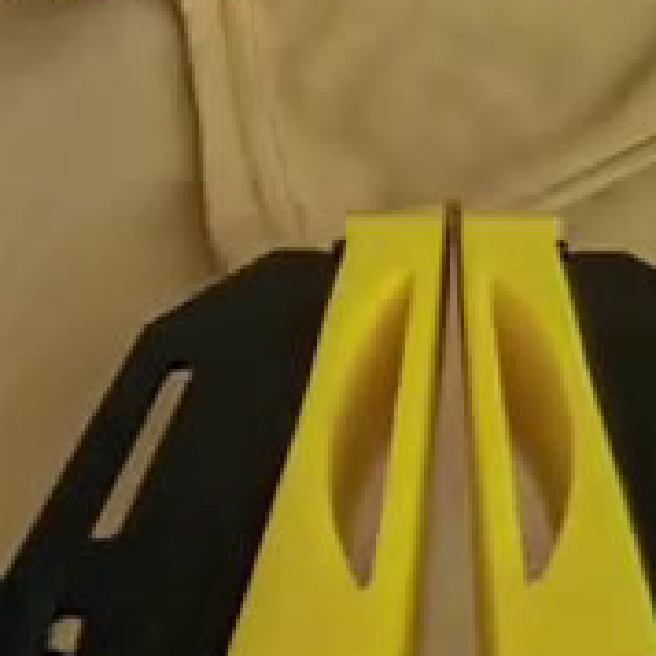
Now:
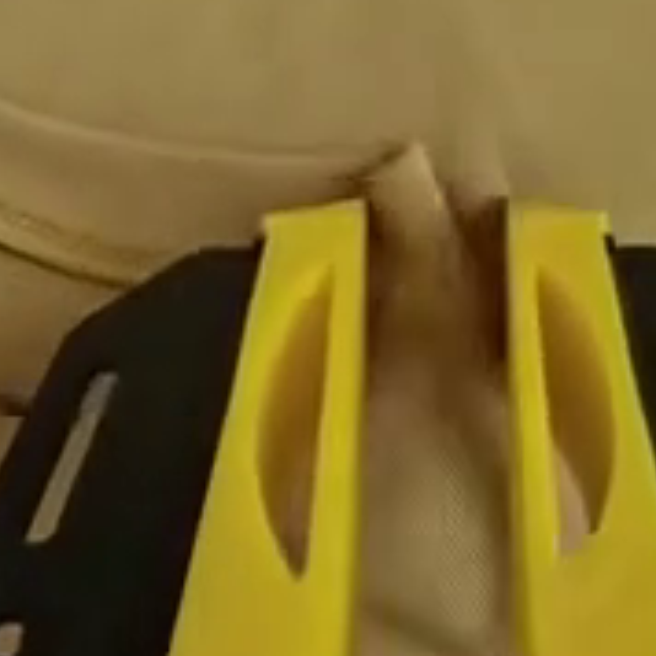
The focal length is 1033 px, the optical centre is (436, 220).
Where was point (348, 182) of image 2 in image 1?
hidden
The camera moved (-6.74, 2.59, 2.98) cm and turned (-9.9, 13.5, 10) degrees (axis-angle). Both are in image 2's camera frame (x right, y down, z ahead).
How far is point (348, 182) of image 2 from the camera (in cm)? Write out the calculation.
Same point in image 1: hidden, so can't triangulate
Depth by eye ≈ 17.3 cm
